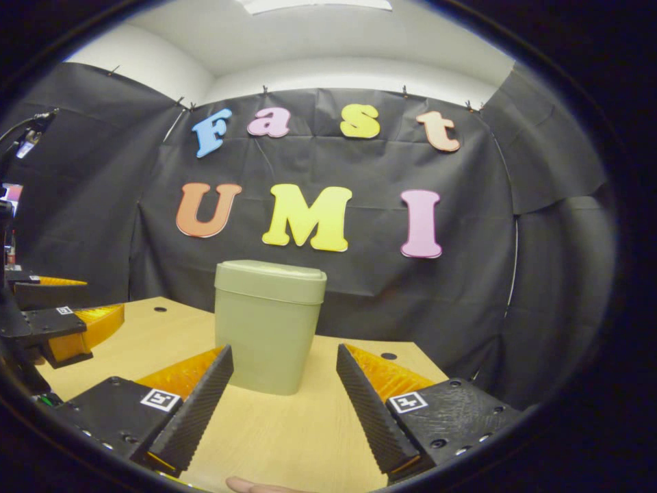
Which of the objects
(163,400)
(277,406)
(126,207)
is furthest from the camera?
(126,207)

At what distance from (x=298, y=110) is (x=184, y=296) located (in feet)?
4.015

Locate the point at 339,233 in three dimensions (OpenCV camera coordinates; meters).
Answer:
(0.046, -0.060, 0.870)

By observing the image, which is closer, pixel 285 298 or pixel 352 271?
pixel 285 298

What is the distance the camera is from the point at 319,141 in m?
0.929

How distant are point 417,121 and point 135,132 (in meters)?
1.459

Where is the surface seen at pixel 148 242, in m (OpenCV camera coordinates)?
(-0.879, -0.031, 0.806)

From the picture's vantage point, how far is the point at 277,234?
2.893 ft

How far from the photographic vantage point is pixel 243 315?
1.115ft

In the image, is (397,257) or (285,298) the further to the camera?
(397,257)

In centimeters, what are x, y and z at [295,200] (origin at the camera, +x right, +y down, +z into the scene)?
(-13.7, -22.5, 90.3)

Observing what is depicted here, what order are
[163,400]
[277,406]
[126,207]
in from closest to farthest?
[163,400] → [277,406] → [126,207]

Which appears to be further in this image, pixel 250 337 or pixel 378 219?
pixel 378 219

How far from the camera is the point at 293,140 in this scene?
938 millimetres

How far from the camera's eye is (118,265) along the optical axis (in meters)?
0.672

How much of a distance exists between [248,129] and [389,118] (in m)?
0.739

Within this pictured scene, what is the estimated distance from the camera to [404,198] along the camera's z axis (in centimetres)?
83.1

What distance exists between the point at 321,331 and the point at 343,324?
94 millimetres

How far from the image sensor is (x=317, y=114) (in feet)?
3.088

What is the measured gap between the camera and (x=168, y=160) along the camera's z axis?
2.854ft

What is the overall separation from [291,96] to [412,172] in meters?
0.839

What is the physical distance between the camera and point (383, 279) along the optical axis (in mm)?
807

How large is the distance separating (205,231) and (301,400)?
2.740ft
